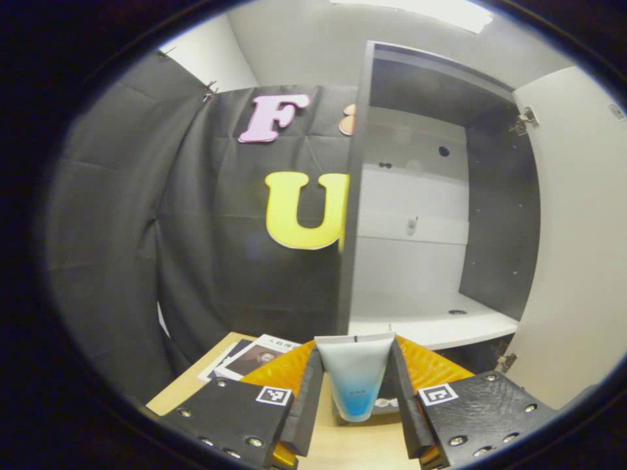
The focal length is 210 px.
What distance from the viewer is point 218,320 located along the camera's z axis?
808 millimetres

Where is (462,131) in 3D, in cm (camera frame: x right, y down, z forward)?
(50.6, -43.7, 51.8)

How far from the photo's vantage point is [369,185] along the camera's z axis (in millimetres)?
558

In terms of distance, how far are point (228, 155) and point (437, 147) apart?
0.84 metres

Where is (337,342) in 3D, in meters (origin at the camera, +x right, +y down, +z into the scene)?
(0.013, 0.084, 0.126)

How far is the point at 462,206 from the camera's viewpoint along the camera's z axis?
1.716 feet

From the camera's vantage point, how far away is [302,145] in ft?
2.67

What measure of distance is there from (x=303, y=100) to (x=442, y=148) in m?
0.71

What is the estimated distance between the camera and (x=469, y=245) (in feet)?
1.64

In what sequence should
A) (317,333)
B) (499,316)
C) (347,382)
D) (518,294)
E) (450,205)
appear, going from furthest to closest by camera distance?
(317,333), (450,205), (499,316), (518,294), (347,382)

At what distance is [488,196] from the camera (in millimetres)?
414

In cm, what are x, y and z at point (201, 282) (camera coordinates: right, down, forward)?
(-50.3, 22.9, 80.4)

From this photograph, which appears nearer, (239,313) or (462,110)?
(462,110)

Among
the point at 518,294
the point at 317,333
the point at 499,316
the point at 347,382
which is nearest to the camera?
the point at 347,382

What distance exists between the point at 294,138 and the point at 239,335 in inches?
39.50

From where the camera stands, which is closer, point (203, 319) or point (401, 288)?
point (401, 288)

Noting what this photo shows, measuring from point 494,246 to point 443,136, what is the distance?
0.45m

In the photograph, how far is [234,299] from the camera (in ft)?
2.60

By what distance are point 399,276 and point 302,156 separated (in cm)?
64.0

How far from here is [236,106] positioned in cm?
82.7

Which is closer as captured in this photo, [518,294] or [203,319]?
[518,294]

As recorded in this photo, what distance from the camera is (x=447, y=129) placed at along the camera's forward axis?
0.53 meters

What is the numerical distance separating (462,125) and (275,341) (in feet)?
3.55
